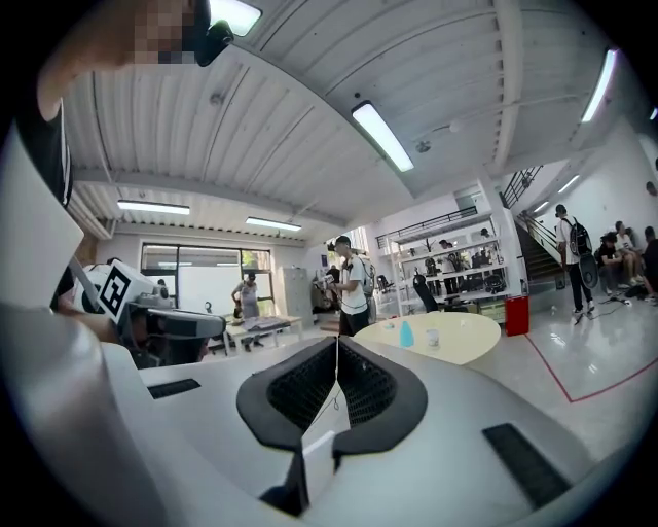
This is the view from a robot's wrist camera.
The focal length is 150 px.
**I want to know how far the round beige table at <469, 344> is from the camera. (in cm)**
Roughly 58.3 centimeters from the viewpoint.

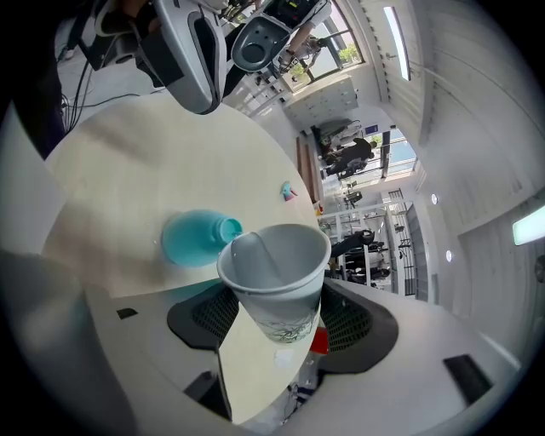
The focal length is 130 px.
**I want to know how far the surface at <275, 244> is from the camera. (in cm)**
Roughly 10.5 centimeters from the viewpoint.

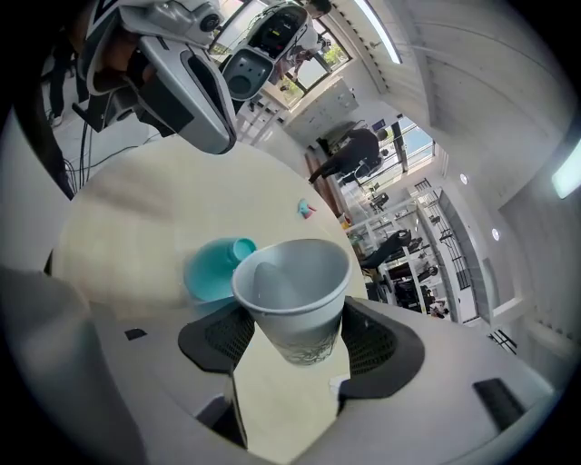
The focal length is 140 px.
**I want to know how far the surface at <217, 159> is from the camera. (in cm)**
Roughly 30.2 centimeters from the viewpoint.

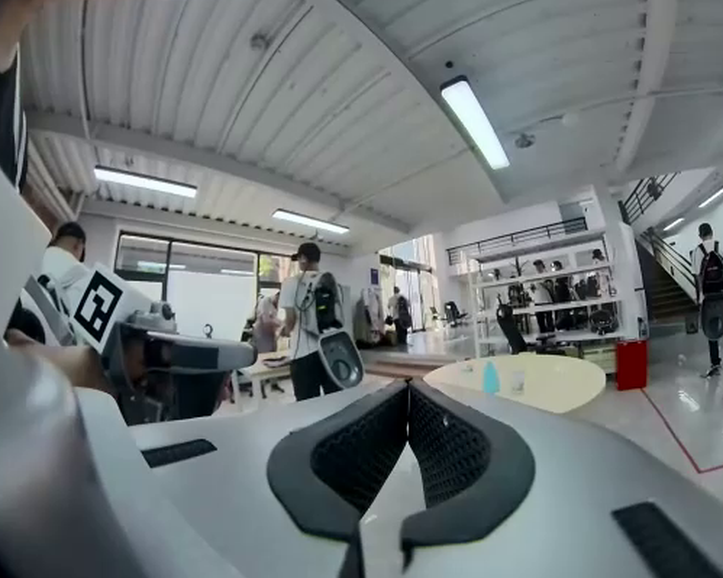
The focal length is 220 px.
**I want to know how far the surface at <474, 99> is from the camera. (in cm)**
Roughly 103.6 centimeters from the viewpoint.

